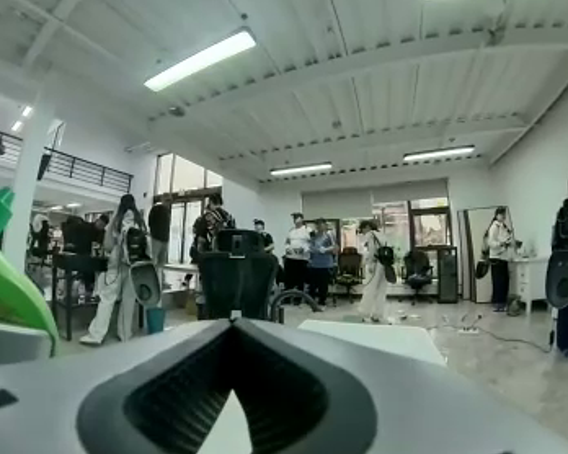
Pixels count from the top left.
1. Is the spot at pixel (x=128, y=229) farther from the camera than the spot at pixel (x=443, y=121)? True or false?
False.
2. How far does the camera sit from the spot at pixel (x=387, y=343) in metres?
Around 1.26 m.
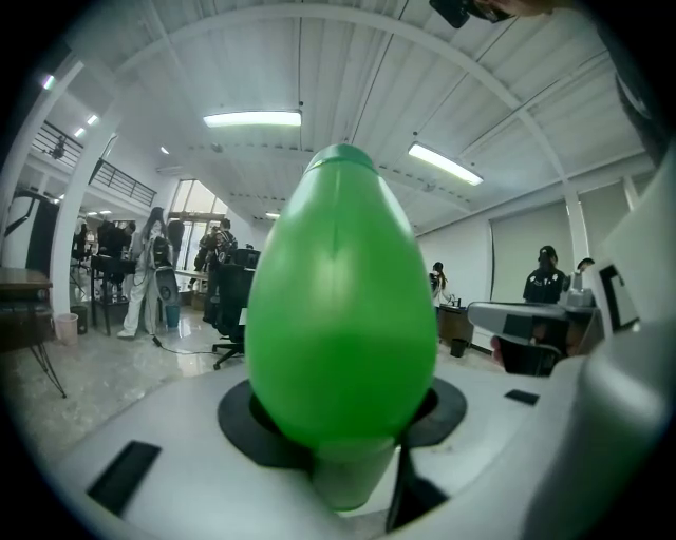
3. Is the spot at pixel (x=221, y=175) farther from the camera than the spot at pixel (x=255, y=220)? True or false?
False.
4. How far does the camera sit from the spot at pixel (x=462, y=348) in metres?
Around 2.09 m.
